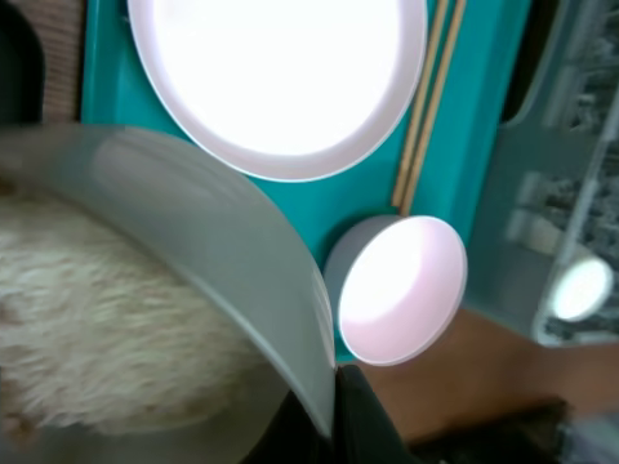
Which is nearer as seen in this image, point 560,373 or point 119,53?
point 119,53

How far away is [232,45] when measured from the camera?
248mm

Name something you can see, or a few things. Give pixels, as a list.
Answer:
- grey-white bowl (222, 258)

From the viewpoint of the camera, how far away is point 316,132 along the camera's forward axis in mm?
287

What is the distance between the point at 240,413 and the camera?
11.5 centimetres

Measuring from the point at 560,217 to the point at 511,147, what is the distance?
75 mm

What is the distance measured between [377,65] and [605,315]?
37.2 cm

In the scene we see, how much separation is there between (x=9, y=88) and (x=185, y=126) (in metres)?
0.08

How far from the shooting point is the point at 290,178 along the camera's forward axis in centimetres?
27.0

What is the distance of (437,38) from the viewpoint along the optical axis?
30.7 cm

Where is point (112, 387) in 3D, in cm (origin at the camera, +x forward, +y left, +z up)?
(11.6, 5.3, -4.2)

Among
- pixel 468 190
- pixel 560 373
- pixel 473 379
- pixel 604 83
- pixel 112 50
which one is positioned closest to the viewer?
pixel 112 50

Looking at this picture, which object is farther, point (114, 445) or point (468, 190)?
point (468, 190)

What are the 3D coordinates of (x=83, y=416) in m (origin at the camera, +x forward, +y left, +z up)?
(0.120, 0.063, -0.052)

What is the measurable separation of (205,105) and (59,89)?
0.242 feet

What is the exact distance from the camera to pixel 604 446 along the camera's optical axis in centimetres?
88.2

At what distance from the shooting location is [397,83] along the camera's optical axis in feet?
0.96

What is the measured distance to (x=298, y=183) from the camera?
297 millimetres
